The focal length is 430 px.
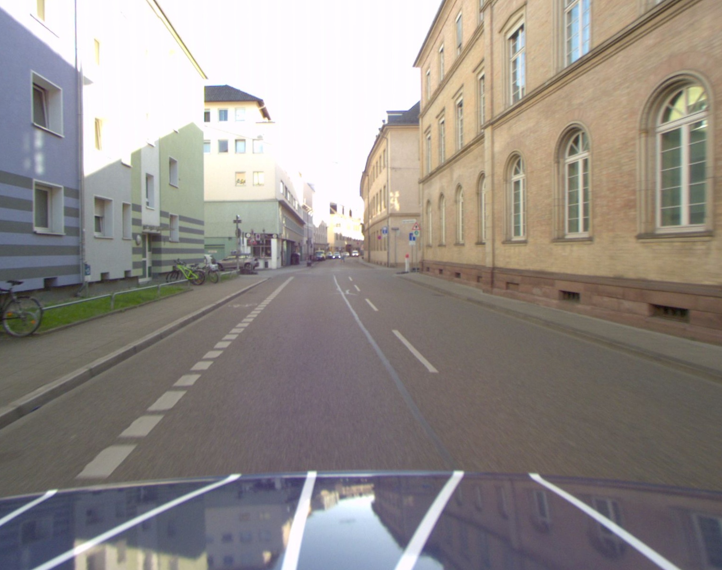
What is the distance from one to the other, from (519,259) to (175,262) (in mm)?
15301

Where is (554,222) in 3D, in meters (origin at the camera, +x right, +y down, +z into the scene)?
(4.95, -1.67, 11.93)

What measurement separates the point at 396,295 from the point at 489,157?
237 inches

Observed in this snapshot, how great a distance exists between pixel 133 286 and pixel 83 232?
4321mm

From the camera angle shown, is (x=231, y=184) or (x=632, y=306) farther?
(x=231, y=184)

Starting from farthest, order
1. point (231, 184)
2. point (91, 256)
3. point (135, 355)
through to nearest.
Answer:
1. point (231, 184)
2. point (91, 256)
3. point (135, 355)

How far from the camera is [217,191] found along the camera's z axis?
3833 centimetres

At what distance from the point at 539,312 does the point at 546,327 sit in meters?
2.10

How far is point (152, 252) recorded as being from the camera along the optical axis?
60.4 feet

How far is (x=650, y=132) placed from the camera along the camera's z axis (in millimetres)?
8791

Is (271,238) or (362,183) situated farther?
(362,183)

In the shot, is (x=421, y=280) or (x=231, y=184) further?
(x=231, y=184)

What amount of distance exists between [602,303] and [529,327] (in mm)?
1547

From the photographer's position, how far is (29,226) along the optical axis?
9.78 meters

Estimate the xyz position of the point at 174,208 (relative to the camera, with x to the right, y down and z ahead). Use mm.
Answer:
(-9178, -3725, 19945)

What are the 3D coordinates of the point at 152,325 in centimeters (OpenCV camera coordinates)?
(-477, 90, 937)

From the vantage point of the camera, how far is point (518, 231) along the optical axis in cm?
1459

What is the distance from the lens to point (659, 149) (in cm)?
879

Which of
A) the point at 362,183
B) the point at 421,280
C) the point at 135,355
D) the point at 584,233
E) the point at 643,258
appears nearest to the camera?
the point at 135,355

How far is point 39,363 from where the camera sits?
595 cm

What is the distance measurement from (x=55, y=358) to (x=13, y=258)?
4857 mm

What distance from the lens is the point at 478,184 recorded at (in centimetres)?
1771

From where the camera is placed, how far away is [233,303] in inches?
579
